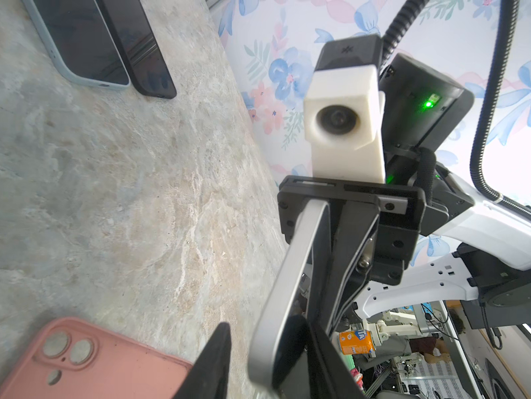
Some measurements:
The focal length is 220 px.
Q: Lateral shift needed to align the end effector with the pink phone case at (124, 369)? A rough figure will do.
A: Left by 5 inches.
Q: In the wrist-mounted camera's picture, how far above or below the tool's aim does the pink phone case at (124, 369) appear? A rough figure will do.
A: Down by 4 inches.
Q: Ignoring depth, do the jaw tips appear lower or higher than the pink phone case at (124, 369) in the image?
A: Higher.
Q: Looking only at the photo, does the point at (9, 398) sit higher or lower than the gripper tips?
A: Lower.
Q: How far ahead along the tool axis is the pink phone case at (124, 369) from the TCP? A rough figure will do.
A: 2 inches.
